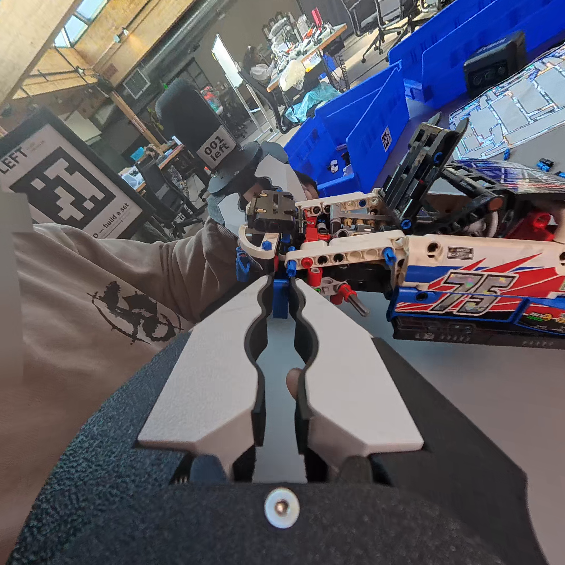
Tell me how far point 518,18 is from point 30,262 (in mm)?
803

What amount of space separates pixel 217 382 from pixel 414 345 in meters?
0.24

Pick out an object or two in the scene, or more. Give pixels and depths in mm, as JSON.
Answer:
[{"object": "side panel", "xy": [492, 277], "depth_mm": 139}]

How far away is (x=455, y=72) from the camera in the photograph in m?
0.55

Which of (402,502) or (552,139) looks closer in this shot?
(402,502)

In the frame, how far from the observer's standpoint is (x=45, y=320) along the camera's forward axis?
310mm

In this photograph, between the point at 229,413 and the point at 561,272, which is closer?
the point at 229,413

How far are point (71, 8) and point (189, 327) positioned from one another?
572.5 centimetres

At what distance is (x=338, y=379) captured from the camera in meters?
0.08

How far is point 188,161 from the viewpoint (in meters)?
4.58

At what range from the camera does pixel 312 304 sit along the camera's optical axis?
0.11m

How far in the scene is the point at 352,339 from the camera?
9.2 centimetres

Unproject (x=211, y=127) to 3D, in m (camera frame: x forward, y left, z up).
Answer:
(0.308, 0.071, 0.154)

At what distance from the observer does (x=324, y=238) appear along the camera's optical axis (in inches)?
6.79

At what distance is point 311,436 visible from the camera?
0.236 ft

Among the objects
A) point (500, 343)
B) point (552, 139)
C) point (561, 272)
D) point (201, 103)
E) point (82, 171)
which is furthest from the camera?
point (82, 171)

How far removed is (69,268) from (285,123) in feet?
10.35

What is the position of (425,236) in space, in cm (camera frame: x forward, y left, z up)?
(13.6, -6.6, 2.0)
